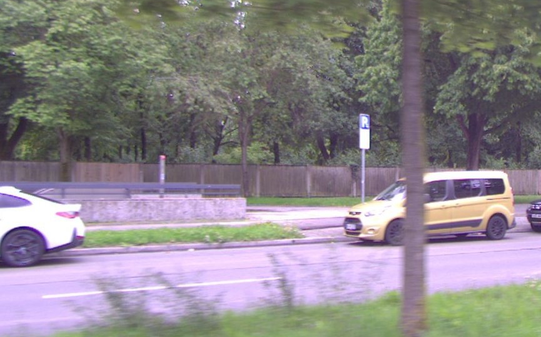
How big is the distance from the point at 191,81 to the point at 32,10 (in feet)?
22.0

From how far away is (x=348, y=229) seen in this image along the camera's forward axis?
15.4 metres

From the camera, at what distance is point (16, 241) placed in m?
12.3

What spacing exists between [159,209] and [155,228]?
3212 mm

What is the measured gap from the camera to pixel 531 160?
44.9 meters

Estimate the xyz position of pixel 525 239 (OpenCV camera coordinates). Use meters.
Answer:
(5.98, 1.63, 13.71)

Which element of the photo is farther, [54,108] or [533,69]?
[54,108]

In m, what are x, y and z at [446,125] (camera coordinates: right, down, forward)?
(13.68, -3.23, 46.51)

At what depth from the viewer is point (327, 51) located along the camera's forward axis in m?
29.9

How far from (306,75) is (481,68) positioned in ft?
24.5

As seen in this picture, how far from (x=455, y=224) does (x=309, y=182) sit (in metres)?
21.5

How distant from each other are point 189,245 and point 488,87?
42.3ft

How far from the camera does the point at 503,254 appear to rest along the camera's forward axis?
35.7 feet

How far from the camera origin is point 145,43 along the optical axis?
25.5 metres

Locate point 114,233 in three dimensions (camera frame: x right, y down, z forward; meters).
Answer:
(-3.47, 1.44, 15.15)

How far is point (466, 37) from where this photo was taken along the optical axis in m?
5.25

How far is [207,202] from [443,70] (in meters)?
14.7

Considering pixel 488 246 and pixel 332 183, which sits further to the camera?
pixel 332 183

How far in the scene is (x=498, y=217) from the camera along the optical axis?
51.7ft

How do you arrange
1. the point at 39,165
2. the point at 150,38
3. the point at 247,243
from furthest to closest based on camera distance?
the point at 39,165 > the point at 150,38 > the point at 247,243

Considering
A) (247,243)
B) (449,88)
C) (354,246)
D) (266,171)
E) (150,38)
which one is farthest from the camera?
(266,171)

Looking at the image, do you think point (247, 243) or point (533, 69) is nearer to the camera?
point (247, 243)

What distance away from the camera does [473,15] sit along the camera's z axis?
15.7ft
